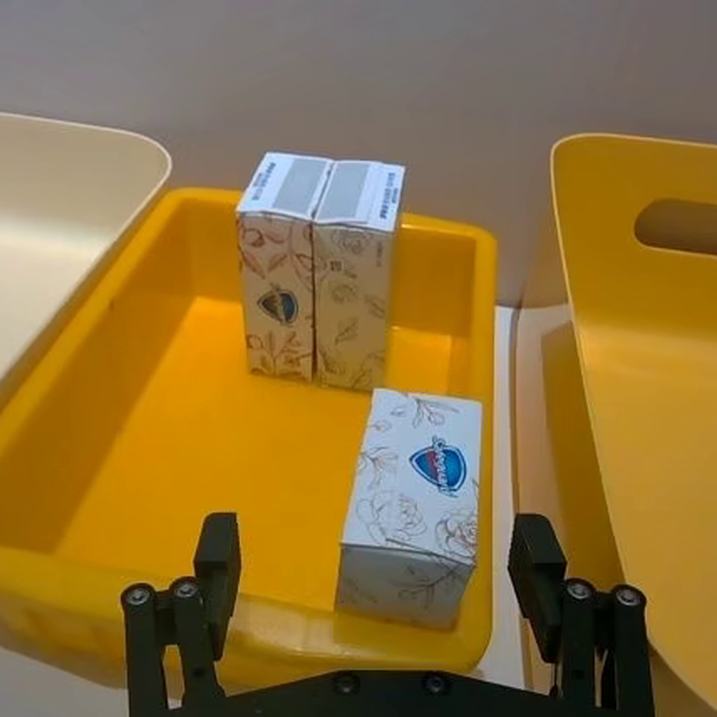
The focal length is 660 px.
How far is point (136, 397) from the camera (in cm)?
33.7
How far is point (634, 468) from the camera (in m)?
0.335
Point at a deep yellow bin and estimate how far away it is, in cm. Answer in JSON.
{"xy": [141, 428], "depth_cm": 32.8}
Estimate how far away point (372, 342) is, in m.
0.323
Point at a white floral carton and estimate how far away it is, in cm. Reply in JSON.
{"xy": [409, 540], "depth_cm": 17.0}
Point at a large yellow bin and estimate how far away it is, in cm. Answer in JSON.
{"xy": [704, 352], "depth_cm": 39.4}
